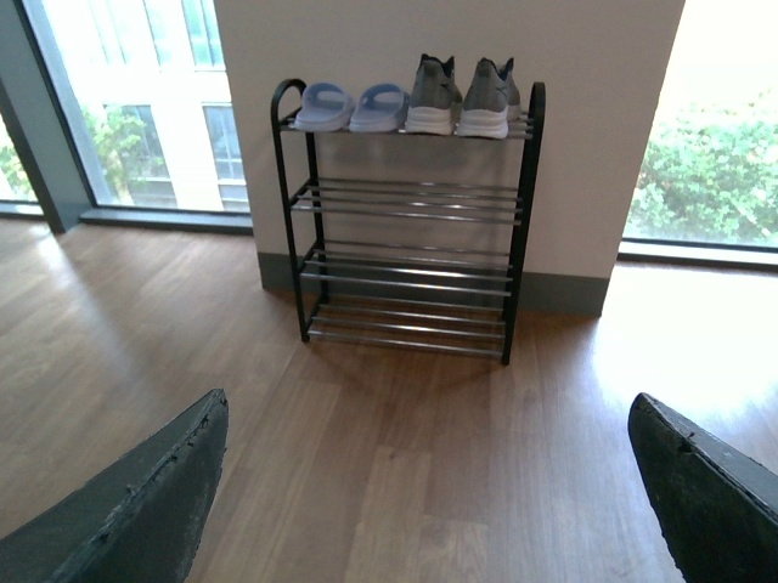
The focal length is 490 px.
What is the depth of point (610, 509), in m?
0.782
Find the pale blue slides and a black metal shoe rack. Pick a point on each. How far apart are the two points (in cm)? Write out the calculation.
Pale blue slides: pixel (350, 108), depth ≈ 93.8 cm
Black metal shoe rack: pixel (525, 201), depth ≈ 95.6 cm
Gap in the image plane ≈ 38.7 cm
Depth gap = 95.6 − 93.8 = 1.8 cm
Total distance = √(gap in the image plane² + depth gap²) = √(38.7² + 1.8²) = 38.7 cm
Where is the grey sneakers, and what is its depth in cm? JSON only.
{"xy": [486, 92], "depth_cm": 84.1}
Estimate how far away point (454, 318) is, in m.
1.183
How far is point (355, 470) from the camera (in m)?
0.857
